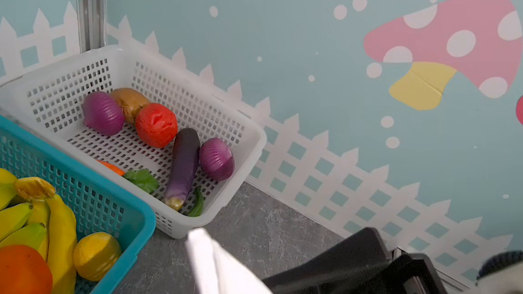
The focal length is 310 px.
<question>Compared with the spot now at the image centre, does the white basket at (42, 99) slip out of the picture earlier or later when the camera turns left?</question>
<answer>Later</answer>
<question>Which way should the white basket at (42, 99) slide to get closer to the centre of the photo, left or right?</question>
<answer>Right</answer>
